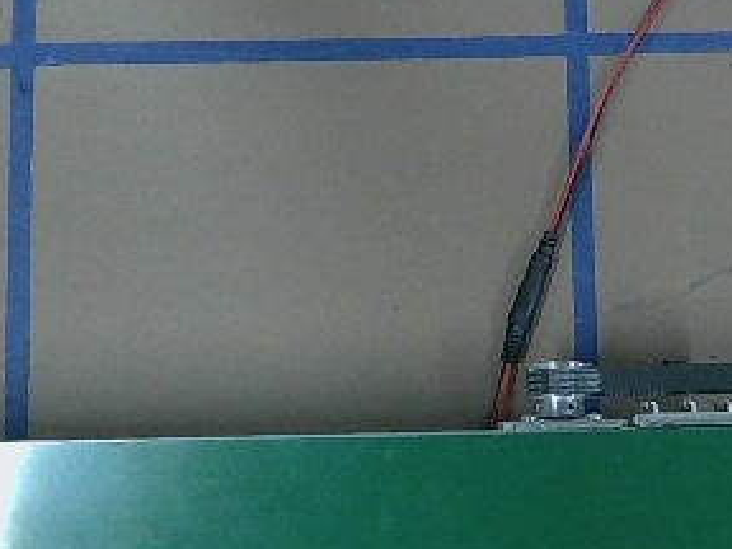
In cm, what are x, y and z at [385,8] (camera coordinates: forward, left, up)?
(53.5, -0.9, 11.7)

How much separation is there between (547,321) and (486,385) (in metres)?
0.04

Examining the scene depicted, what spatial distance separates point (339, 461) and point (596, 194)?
0.554 feet

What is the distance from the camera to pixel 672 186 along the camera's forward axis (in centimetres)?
50.8

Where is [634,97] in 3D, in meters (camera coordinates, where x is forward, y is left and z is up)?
(0.517, -0.118, 0.079)

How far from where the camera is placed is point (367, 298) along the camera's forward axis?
0.51 metres

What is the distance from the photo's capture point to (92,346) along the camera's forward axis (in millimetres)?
521

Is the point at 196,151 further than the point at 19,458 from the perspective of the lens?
Yes

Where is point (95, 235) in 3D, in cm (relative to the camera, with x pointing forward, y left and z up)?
(52.9, 11.4, 1.6)

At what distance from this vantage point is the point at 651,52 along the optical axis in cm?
52.0

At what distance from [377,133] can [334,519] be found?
17.8cm

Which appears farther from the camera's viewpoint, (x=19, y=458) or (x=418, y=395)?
(x=418, y=395)

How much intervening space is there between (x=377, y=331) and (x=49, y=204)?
15.0 centimetres

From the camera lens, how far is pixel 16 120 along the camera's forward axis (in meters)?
0.54

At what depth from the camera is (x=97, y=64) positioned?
0.54m

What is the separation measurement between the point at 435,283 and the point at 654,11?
15.7cm

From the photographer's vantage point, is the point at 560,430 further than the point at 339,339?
No

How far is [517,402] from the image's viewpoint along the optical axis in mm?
497

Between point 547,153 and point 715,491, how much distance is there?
17.3 centimetres

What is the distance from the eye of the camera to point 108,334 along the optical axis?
521 millimetres

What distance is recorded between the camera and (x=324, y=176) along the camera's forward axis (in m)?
0.52
